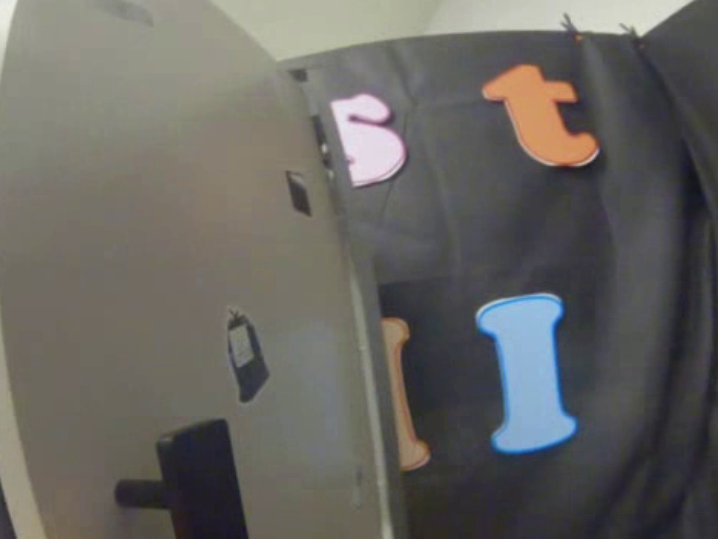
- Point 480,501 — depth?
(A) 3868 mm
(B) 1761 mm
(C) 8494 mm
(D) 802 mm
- D
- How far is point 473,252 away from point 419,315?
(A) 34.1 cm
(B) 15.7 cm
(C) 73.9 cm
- B
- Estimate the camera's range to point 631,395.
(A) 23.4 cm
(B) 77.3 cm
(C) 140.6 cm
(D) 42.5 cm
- B
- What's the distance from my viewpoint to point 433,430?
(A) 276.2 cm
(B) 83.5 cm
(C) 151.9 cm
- B
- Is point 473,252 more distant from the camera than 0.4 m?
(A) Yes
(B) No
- A
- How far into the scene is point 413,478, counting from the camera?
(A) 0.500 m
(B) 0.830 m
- B
